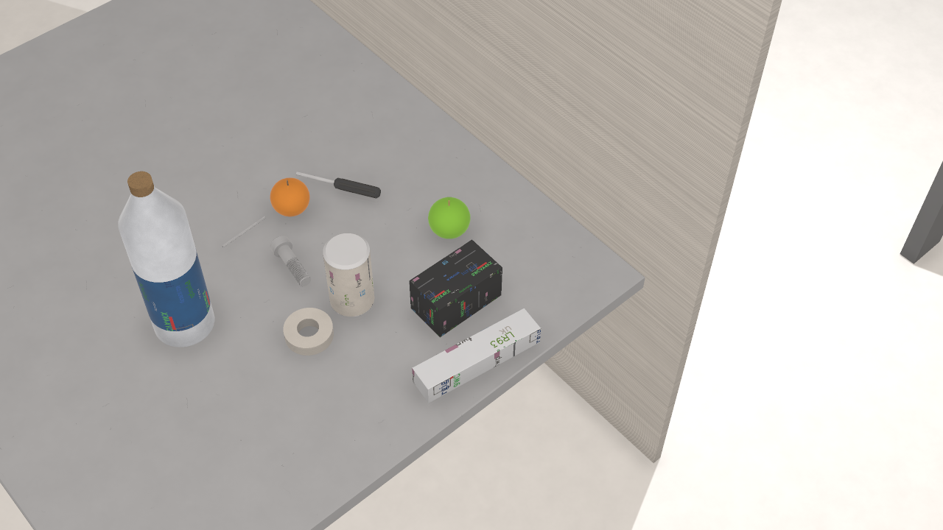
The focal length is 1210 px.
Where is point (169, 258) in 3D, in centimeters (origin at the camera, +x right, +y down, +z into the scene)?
(-39.6, -0.8, 158.8)

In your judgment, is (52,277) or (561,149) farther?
(561,149)

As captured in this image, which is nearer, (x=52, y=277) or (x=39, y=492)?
(x=39, y=492)

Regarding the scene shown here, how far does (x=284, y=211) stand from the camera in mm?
1861

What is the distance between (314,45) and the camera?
2.13 meters

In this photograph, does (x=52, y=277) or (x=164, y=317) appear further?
(x=52, y=277)

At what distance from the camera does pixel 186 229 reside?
158.8 cm

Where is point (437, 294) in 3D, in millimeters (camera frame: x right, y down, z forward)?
(-49, 42, 1715)

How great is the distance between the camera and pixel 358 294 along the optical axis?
1.73m

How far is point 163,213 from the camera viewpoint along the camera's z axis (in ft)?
5.09

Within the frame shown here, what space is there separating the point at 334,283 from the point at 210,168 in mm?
376

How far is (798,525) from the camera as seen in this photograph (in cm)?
238.2

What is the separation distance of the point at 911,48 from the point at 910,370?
3.445ft

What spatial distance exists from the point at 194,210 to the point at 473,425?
2.838 ft

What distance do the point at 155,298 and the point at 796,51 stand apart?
2133 mm

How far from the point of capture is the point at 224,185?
193.2 centimetres

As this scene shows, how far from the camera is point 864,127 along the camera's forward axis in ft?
10.01
